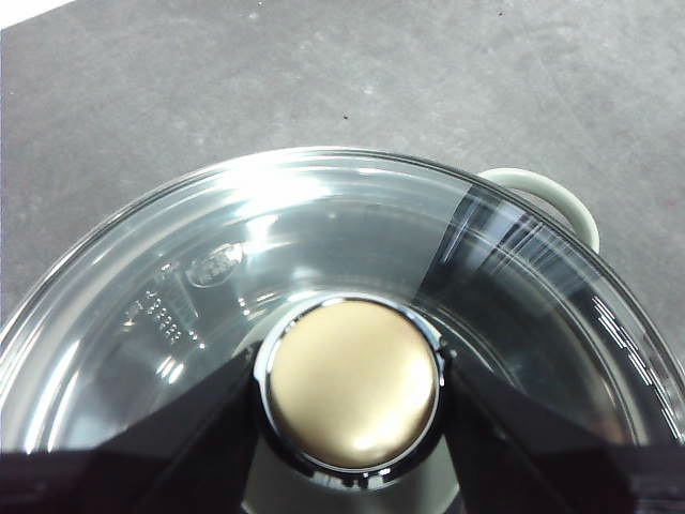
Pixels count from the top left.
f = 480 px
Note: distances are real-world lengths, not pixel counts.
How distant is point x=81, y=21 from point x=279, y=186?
about 39.6 centimeters
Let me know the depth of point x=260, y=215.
about 22.1 centimeters
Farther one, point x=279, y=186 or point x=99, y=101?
point x=99, y=101
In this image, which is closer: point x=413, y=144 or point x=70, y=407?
point x=70, y=407
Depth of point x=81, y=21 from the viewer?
about 47.7 centimeters
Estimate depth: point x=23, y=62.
about 44.3 centimeters
